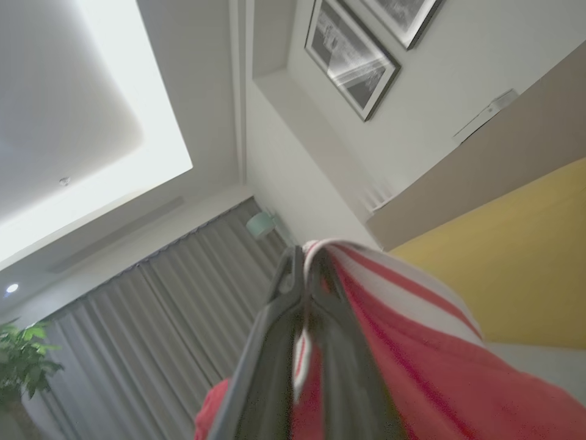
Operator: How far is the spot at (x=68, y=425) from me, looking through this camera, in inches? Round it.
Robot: 111 in
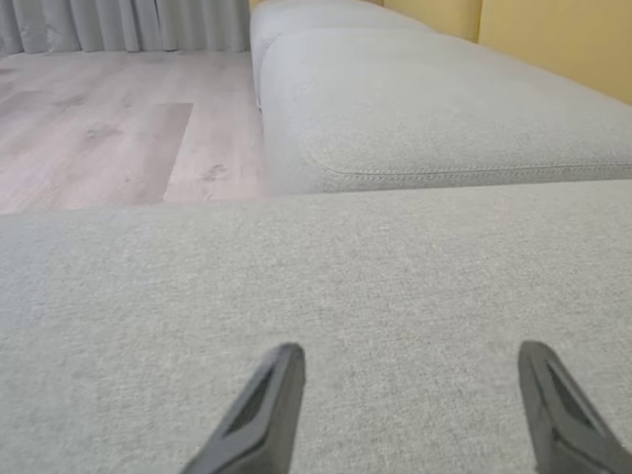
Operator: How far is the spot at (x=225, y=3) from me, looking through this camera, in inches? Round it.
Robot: 137 in
